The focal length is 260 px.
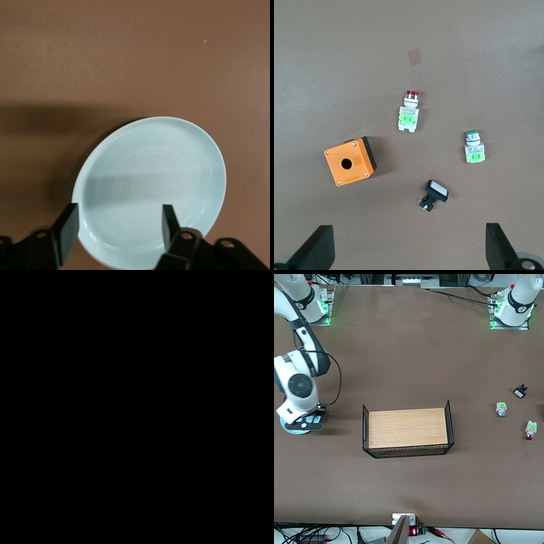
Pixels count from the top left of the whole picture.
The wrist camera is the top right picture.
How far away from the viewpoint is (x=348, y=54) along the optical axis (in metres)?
0.540

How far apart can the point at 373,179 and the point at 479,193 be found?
9.18 inches

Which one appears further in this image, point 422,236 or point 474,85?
point 422,236

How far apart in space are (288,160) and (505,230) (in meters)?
0.507

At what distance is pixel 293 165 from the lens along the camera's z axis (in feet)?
1.943

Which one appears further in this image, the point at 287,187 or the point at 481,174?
the point at 287,187

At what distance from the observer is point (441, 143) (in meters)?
0.545

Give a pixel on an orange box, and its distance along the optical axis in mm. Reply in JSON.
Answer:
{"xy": [349, 162], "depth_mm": 520}

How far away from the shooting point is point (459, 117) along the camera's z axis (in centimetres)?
53.2

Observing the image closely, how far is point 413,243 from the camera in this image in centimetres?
58.7

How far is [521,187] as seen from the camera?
1.764 ft

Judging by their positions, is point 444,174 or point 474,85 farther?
point 444,174

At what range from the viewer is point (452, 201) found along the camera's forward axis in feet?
1.841

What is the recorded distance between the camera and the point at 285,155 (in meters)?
0.591

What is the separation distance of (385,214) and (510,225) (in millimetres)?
278

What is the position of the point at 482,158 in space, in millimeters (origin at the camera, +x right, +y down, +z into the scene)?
(149, 48, 511)

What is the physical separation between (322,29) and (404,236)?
1.573 feet

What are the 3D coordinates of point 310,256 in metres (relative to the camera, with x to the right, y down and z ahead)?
(-0.046, 0.057, 0.124)
